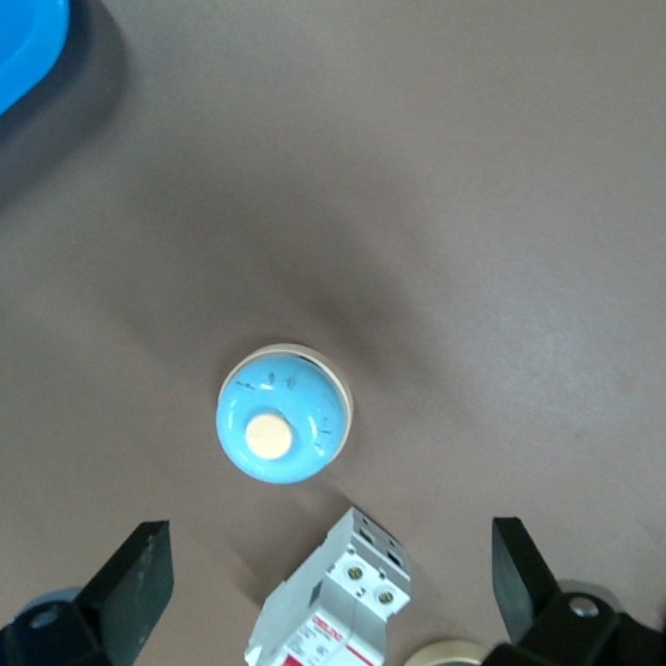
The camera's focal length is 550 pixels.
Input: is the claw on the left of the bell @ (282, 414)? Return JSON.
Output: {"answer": false}
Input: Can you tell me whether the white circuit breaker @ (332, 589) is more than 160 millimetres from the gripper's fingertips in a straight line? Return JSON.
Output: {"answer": false}
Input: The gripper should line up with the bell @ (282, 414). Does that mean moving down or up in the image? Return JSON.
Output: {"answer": "up"}
